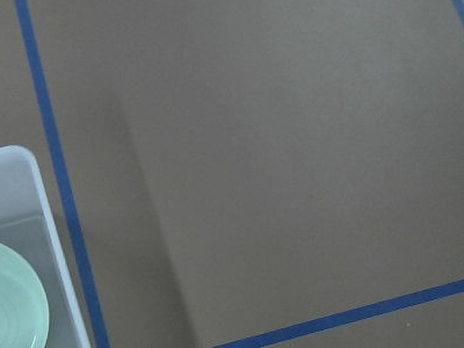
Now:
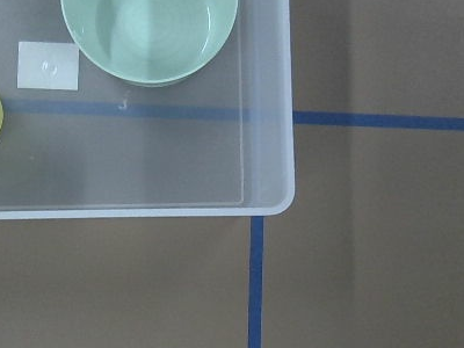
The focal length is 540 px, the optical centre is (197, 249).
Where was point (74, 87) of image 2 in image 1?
out of view
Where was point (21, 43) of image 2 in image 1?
out of view
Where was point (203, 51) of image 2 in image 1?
[38, 336]
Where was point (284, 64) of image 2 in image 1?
out of view
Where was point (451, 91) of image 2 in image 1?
[287, 299]
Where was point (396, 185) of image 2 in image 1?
out of view
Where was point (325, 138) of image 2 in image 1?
out of view
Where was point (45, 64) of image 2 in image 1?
out of view
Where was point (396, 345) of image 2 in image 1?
out of view
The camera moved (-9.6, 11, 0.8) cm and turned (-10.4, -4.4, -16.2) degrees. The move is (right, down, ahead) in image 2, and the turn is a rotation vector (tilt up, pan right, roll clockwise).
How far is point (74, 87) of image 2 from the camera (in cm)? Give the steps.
Match in image 1: out of view, so can't triangulate
Depth ~ 40.5 cm
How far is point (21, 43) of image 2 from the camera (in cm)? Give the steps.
Match in image 1: out of view, so can't triangulate
Depth ~ 40.4 cm
